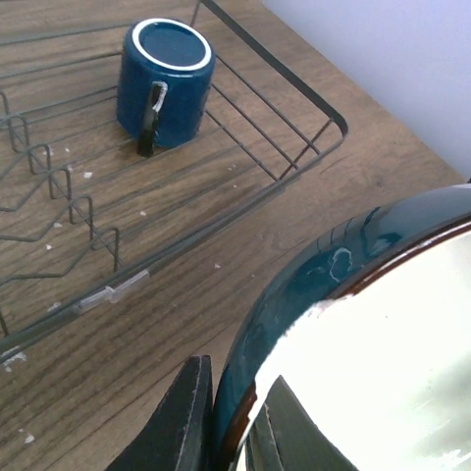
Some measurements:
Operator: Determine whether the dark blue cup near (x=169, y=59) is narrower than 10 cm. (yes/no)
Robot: Yes
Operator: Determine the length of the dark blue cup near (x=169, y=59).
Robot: I'd guess 11.6 cm.
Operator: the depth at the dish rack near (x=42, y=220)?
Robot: Close to 32.9 cm.
